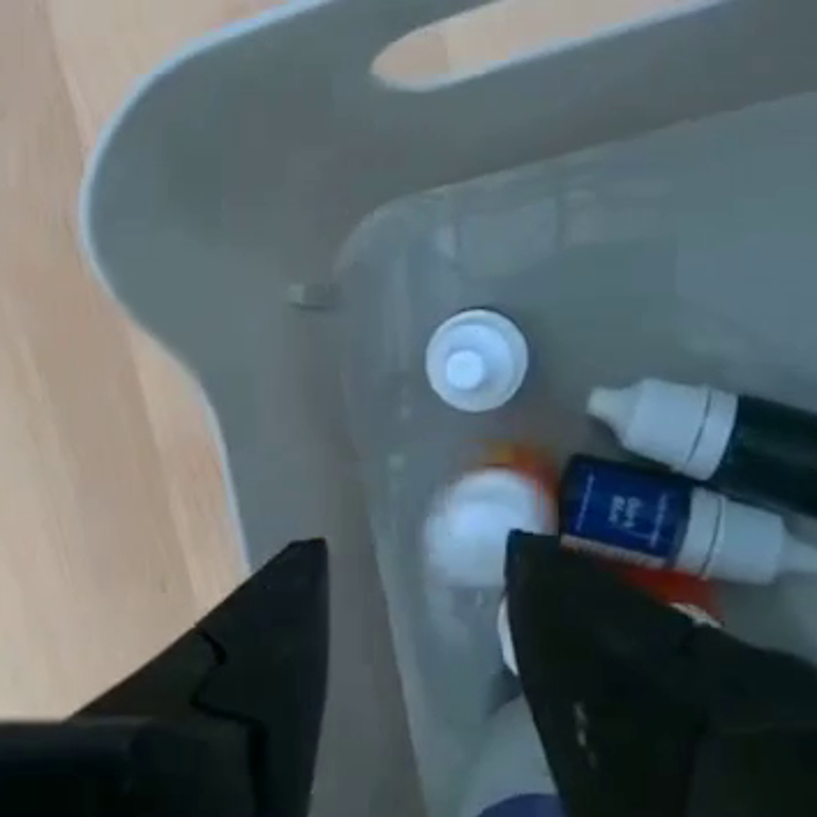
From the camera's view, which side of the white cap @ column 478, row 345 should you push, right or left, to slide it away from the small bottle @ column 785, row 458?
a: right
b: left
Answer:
a: right
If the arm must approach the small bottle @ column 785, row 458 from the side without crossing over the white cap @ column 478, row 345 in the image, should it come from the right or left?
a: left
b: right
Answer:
b: right
